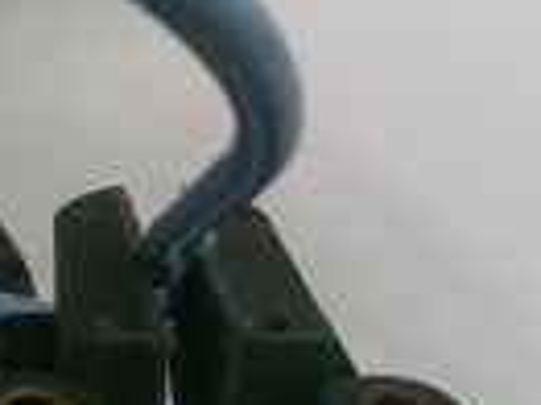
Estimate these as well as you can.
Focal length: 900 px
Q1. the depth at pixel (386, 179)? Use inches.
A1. around 13 inches

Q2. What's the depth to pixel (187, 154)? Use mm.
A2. around 311 millimetres

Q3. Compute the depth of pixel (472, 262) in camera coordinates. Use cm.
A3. around 31 centimetres

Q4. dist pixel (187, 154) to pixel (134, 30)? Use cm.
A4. around 6 centimetres

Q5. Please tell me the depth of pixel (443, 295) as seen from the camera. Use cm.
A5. around 30 centimetres

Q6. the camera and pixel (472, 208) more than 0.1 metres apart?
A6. yes

